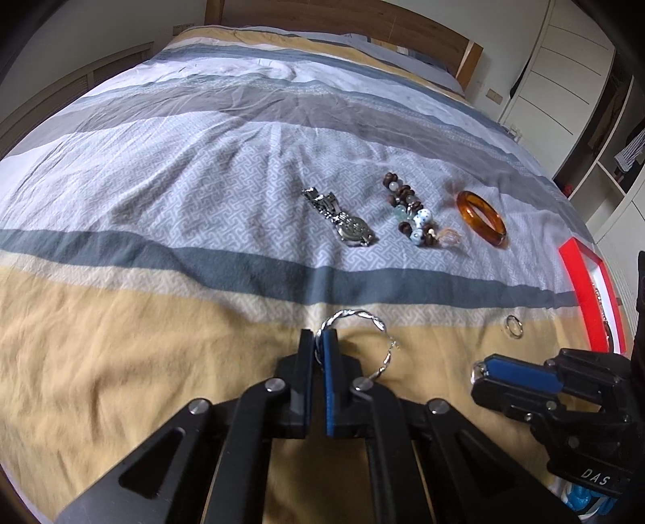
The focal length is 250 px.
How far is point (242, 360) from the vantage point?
95 millimetres

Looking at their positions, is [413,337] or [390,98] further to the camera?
[390,98]

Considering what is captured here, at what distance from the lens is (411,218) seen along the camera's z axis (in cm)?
18.5

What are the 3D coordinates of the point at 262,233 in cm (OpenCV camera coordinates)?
(-3.3, -2.2, 14.3)

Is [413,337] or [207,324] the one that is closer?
[207,324]

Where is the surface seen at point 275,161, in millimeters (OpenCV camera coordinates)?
(-35, -90, 185)

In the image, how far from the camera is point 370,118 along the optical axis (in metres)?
0.301

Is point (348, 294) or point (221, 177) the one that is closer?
point (348, 294)

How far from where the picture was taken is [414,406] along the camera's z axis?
71 mm

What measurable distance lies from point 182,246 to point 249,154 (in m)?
0.103

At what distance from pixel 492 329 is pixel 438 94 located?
3.648 feet

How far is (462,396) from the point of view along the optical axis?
0.111m

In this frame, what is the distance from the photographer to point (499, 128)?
767 mm

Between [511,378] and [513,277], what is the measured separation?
126 mm

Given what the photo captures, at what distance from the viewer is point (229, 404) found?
0.072 meters

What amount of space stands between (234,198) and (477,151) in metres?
0.473

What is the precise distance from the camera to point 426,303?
0.144 metres
